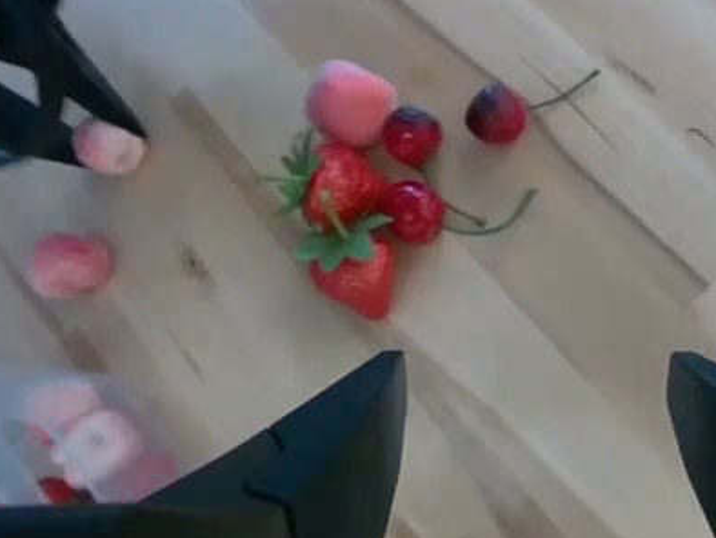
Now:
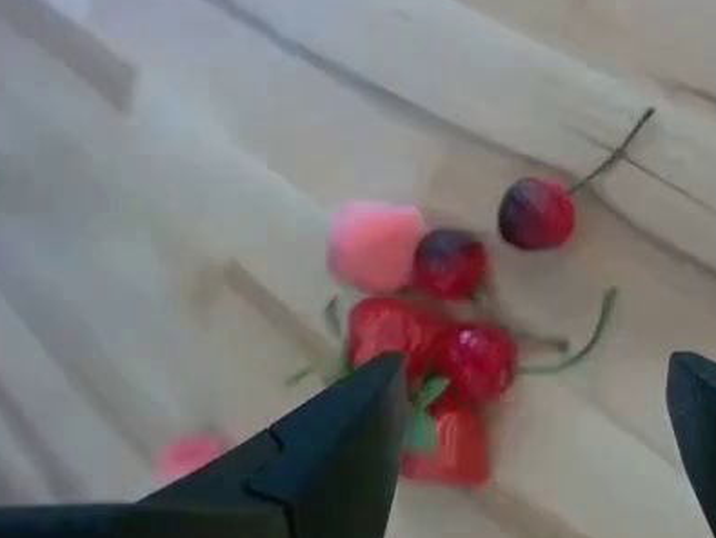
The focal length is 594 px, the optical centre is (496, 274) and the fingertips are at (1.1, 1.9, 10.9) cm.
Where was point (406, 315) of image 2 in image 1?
[363, 163]
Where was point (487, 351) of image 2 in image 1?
[427, 206]
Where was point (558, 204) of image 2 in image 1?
[517, 112]
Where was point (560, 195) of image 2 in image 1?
[520, 107]
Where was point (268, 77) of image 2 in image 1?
out of view
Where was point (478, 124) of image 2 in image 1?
[464, 43]
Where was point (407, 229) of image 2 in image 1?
[385, 100]
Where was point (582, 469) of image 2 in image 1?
[469, 322]
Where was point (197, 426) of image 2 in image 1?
[84, 233]
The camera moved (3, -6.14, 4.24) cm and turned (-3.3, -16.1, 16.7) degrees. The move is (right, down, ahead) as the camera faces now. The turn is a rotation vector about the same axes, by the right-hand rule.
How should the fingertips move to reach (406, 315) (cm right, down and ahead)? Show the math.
Match in image 1: (363, 163)
Lens distortion: small
Corrected for the turn = (363, 163) rotated by (3.3, 16.1, -16.7) degrees = (499, 150)
Parallax in y = 150 - 315 = -165 px
Pixels from centre = 150 - 274 = -124 px
Depth = (focal length · move down - pixels from centre · move ahead) / parallax = (594 · (-6.14) - (-124) · 4.24) / (-165) = (-3647.16 - (-525.76)) / (-165) = -3121.4 / (-165) = 18.9 cm
Right of the camera = (x - centre x) · depth / focal length = (406 - 496) · 18.9 / 594 = -2.9 cm
Down from the camera = (y - centre y) · depth / focal length = (315 - 274) · 18.9 / 594 = 1.3 cm
From the fingertips = (right, down, depth) - fingertips = (-2.9, 1.3, 18.9) - (1.1, 1.9, 10.9) = (-4.0, -0.6, 8.0) cm
Would closing now pinch that exact spot? no
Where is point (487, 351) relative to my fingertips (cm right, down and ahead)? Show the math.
Match in image 1: (427, 206)
Lens distortion: small
Corrected for the turn = (427, 206) rotated by (3.3, 16.1, -16.7) degrees = (571, 170)
Parallax in y = 170 - 351 = -181 px
Pixels from centre = 170 - 274 = -104 px
Depth = (focal length · move down - pixels from centre · move ahead) / parallax = (594 · (-6.14) - (-104) · 4.24) / (-181) = (-3647.16 - (-440.96)) / (-181) = -3206.2 / (-181) = 17.7 cm
Right of the camera = (x - centre x) · depth / focal length = (487 - 496) · 17.7 / 594 = -0.3 cm
Down from the camera = (y - centre y) · depth / focal length = (351 - 274) · 17.7 / 594 = 2.3 cm
From the fingertips = (right, down, depth) - fingertips = (-0.3, 2.3, 17.7) - (1.1, 1.9, 10.9) = (-1.4, 0.4, 6.8) cm
Would closing now pinch that exact spot? no
